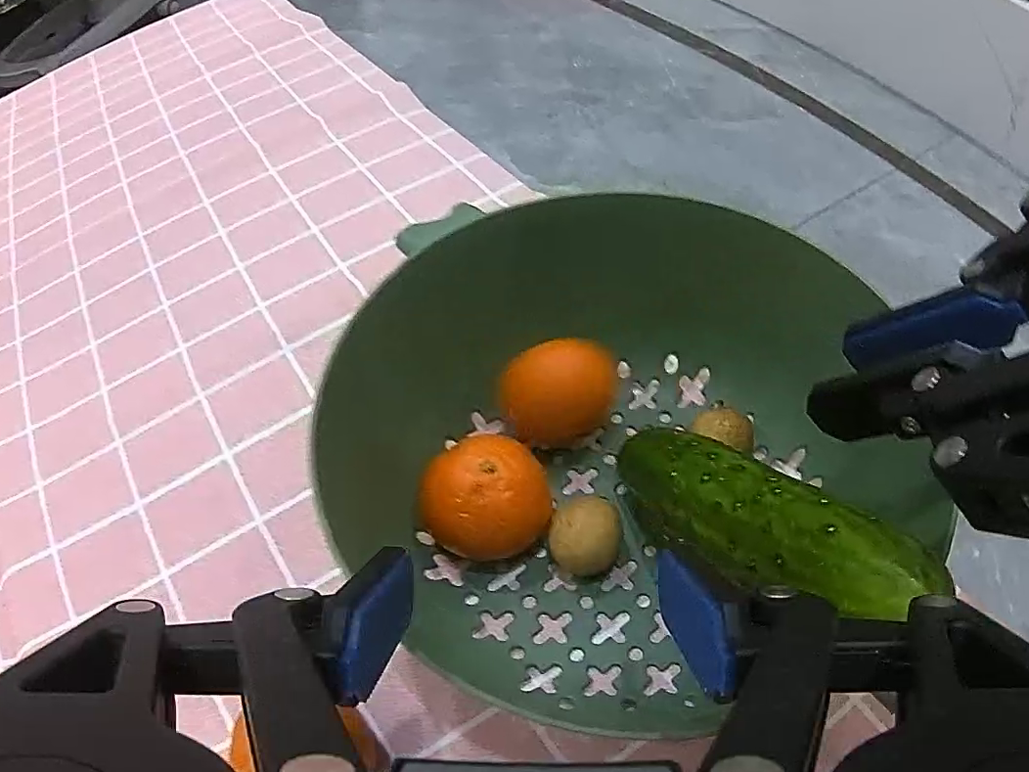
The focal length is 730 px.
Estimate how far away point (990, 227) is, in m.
1.00
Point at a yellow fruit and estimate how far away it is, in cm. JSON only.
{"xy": [582, 536], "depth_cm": 24.7}
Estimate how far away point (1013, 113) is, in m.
1.05
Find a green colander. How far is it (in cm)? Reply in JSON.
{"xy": [713, 306], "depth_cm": 28.5}
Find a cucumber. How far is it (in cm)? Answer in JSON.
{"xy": [702, 496], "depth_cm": 20.8}
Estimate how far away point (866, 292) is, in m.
0.23
